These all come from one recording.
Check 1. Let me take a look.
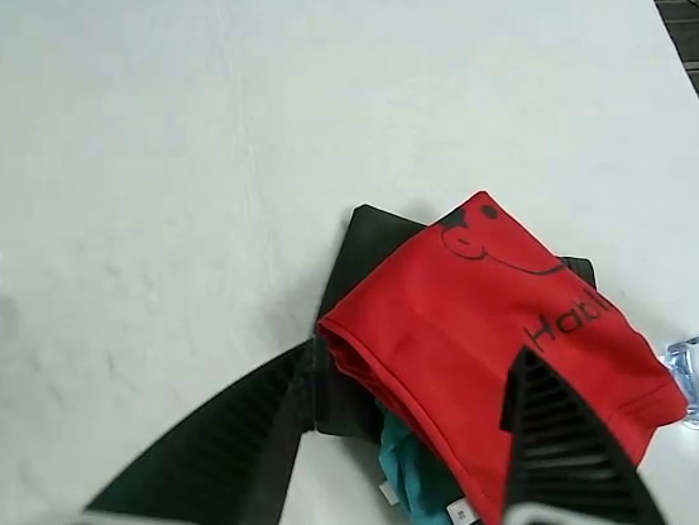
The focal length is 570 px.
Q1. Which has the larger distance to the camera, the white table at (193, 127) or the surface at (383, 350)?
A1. The white table at (193, 127)

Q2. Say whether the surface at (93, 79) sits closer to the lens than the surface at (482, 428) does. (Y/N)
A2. N

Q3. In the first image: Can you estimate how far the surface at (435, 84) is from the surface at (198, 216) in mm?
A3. ~202 millimeters

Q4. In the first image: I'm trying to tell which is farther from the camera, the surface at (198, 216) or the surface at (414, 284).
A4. The surface at (198, 216)

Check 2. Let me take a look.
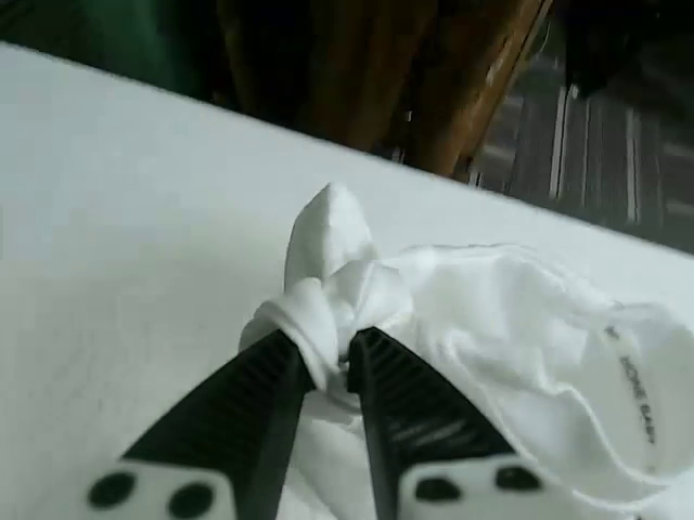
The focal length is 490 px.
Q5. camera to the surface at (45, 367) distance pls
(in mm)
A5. ~375 millimeters

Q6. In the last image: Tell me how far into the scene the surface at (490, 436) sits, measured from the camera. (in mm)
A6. ~91 millimeters

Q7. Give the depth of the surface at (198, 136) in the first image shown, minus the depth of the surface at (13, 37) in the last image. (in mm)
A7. -855 millimeters

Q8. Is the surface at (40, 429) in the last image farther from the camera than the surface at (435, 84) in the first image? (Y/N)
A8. N

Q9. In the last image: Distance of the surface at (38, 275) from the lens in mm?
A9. ~409 millimeters

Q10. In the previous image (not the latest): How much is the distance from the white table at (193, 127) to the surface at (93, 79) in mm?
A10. ~75 millimeters

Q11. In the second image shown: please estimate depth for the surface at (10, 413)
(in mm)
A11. ~357 millimeters

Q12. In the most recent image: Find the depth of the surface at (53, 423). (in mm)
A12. ~356 millimeters

